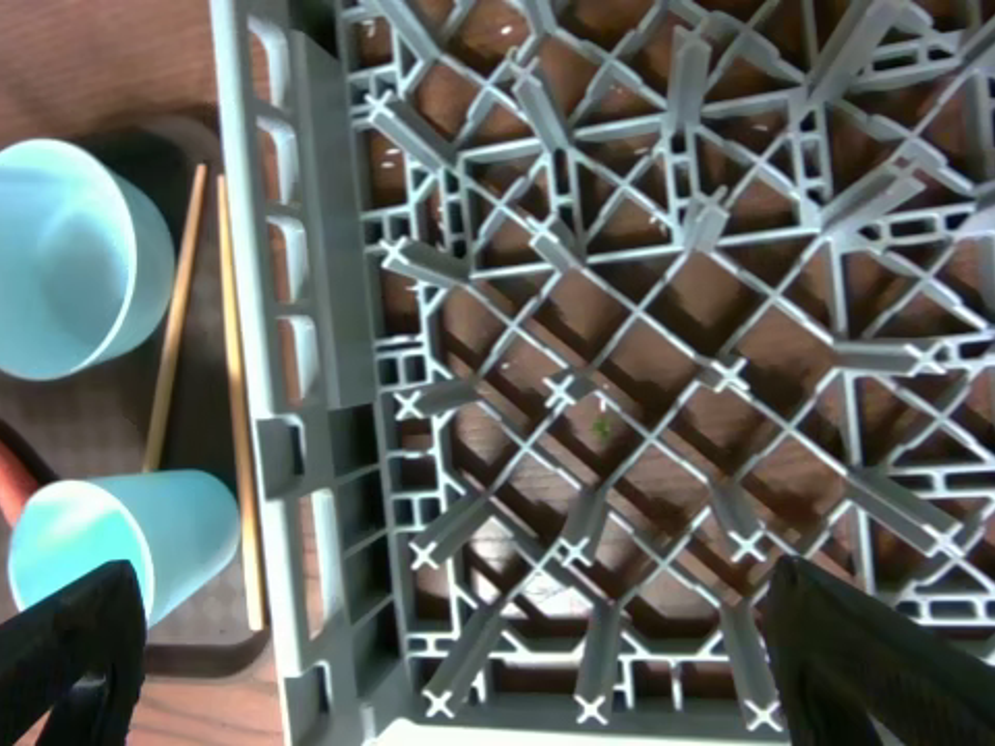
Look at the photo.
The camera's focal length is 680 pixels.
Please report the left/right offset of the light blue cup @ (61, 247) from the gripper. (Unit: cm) Left 22.8 centimeters.
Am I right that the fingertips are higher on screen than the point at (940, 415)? No.
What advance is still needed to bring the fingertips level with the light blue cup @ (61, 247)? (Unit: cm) 29.7 centimeters.
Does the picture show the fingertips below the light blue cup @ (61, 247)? Yes.
